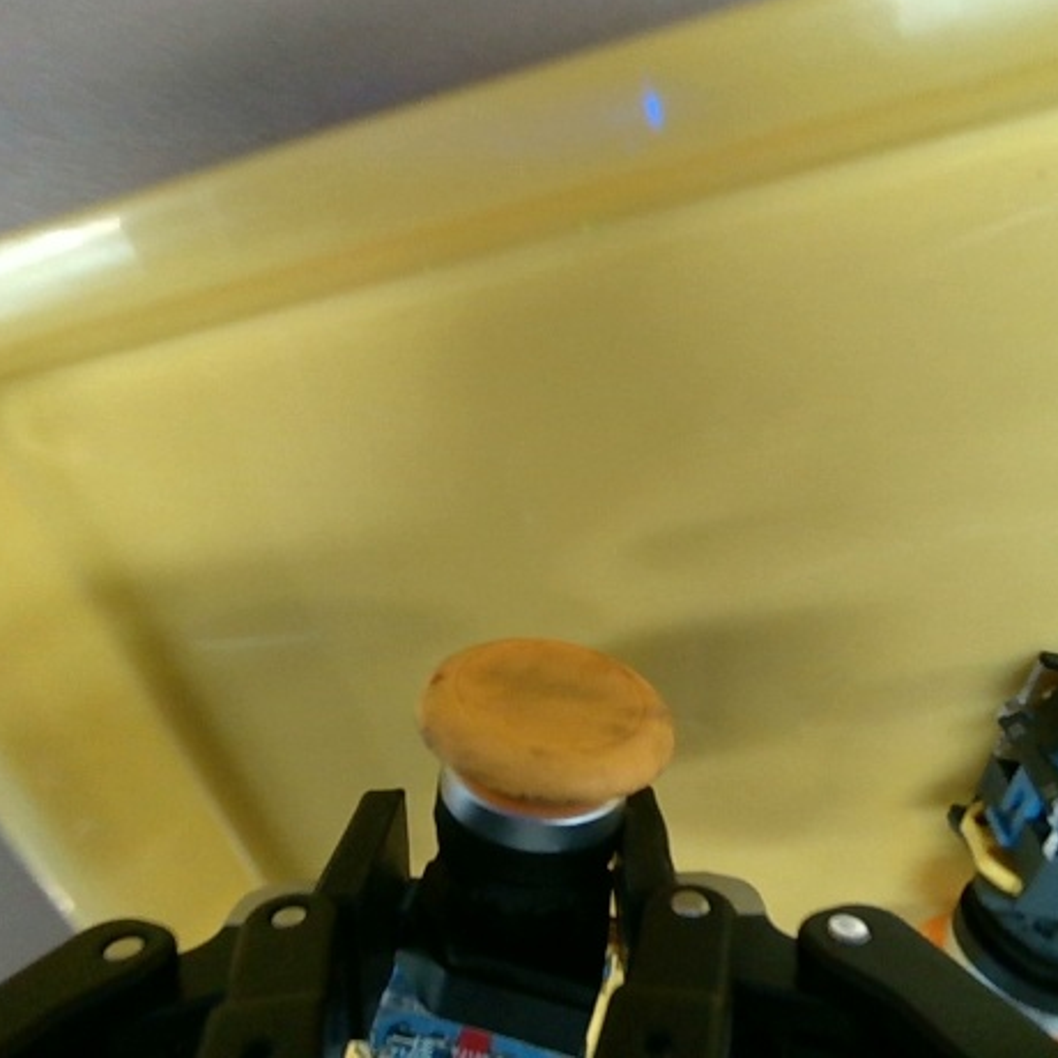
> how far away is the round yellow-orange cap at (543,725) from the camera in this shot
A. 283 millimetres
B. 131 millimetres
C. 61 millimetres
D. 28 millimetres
B. 131 millimetres
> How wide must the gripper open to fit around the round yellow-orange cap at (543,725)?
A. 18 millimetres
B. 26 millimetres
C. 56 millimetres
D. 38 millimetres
D. 38 millimetres
